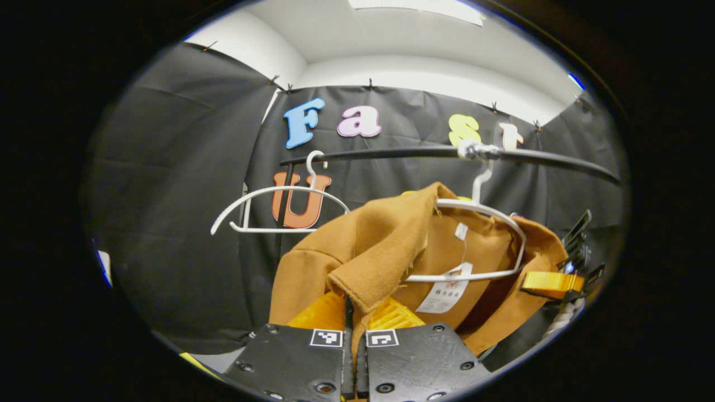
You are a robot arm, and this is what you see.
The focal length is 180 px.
* **camera-to-pixel <473, 168> distance:** 689mm
* **d(pixel <473, 168>, pixel <420, 150>):** 676mm
* **the black rail located at <402, 152> z-depth:** 224mm
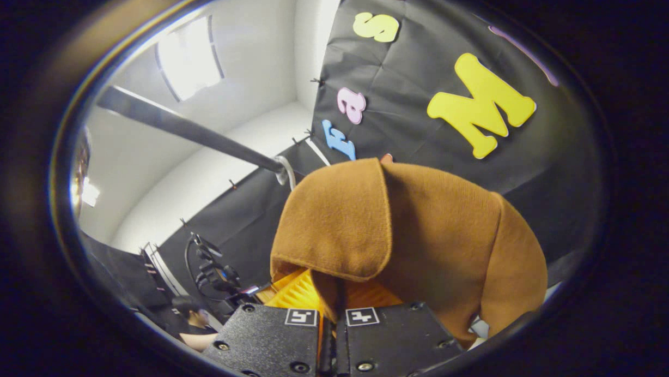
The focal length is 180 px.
* **camera-to-pixel <366, 220> distance:** 87mm
* **d(pixel <199, 201>, pixel <195, 266>):** 1086mm
* **pixel <195, 266> z-depth:** 923mm
